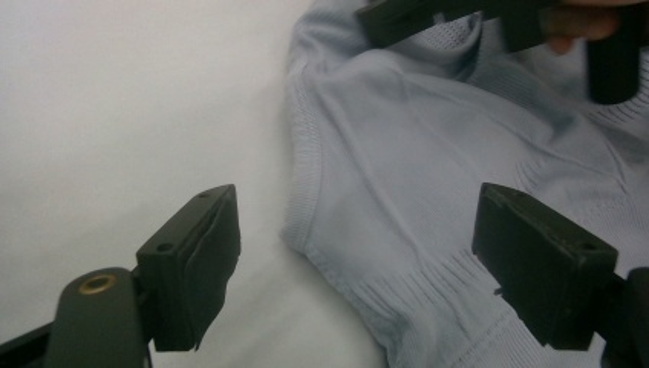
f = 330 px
Give a pixel on the garment, and its distance along the optical axis in cm.
(427, 190), 16 centimeters
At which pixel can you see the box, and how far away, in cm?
The camera can't see the box from here.
Could you estimate how far the surface at (215, 151) is from the camera? [cm] No need to be exact. Tell me briefly.
Maybe 17 centimeters.
